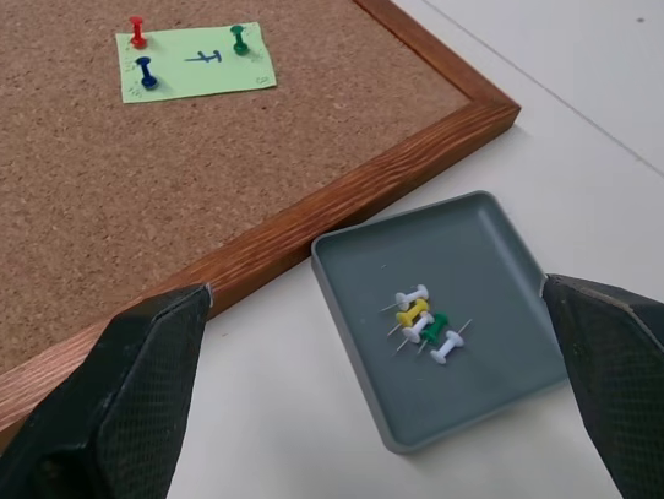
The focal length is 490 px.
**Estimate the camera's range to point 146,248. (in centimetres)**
18.9 centimetres

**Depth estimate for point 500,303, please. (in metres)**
0.195 metres

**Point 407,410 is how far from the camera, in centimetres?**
17.2 centimetres

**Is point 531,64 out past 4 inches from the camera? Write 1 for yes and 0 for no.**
1

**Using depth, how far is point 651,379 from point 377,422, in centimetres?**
11.2 centimetres

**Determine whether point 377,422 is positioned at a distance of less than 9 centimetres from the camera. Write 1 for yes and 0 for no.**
0

